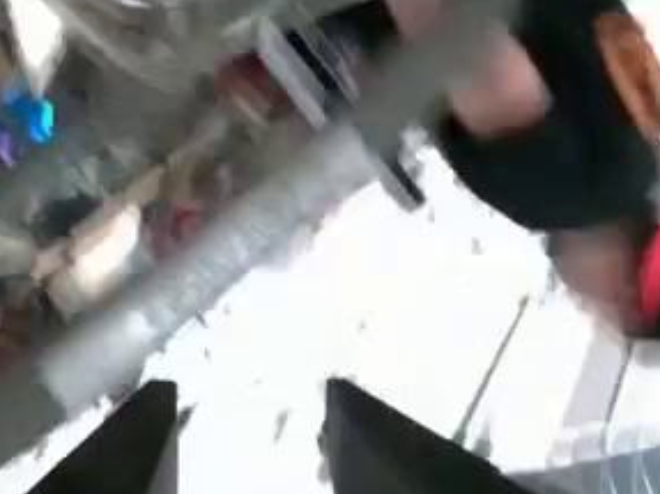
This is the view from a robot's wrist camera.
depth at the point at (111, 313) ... 16.2 cm.
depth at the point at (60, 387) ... 15.4 cm.
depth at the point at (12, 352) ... 15.3 cm.
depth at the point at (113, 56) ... 17.4 cm.
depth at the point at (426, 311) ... 328.1 cm.
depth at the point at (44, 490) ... 6.4 cm.
